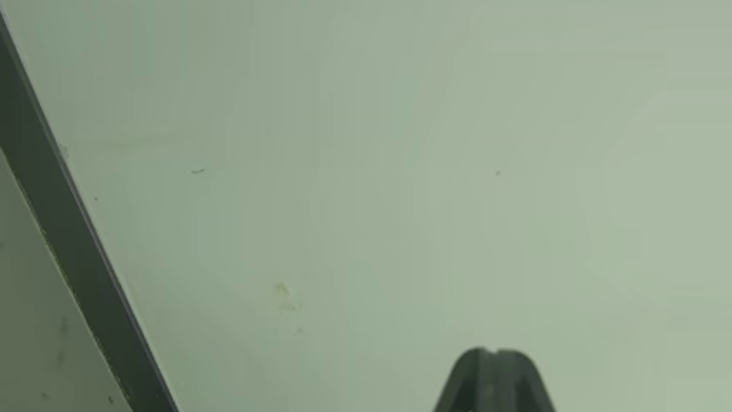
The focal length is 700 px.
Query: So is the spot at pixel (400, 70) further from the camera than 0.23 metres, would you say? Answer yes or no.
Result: Yes.
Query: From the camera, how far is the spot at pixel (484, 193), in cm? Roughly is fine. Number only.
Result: 56
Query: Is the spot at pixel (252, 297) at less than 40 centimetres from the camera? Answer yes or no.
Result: No.
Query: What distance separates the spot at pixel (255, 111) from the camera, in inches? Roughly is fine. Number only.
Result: 23
